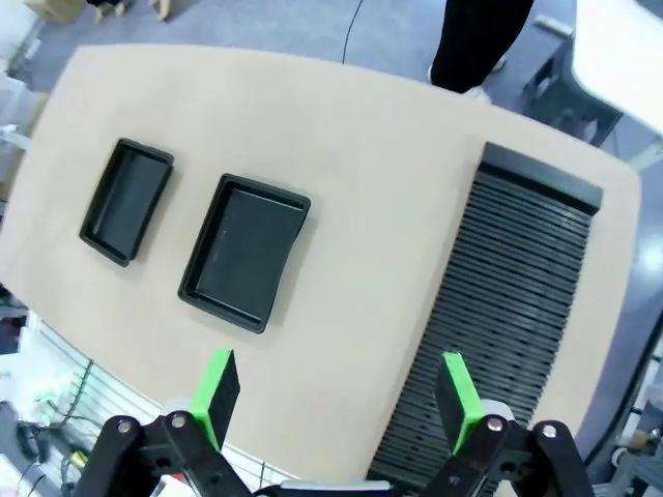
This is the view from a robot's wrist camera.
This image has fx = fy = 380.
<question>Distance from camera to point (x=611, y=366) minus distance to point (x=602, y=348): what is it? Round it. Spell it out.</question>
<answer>Seventy-three centimetres</answer>
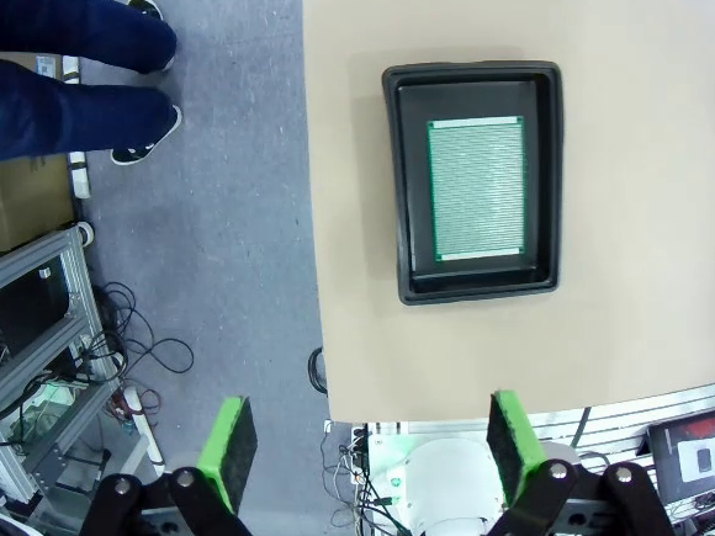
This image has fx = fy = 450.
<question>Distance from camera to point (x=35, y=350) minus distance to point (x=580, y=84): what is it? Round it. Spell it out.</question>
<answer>Sixty-nine centimetres</answer>
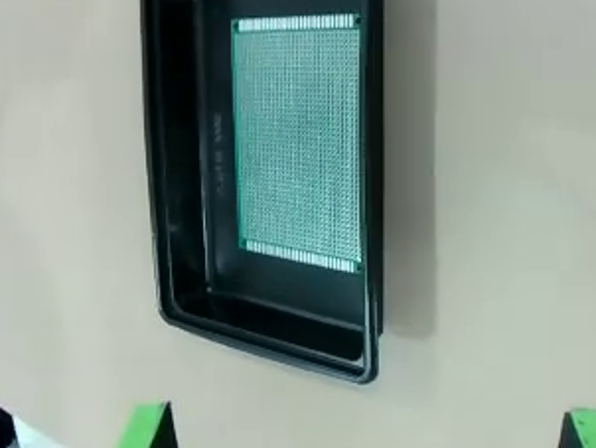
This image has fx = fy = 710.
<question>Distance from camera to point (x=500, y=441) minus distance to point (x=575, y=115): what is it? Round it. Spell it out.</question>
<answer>Five centimetres</answer>
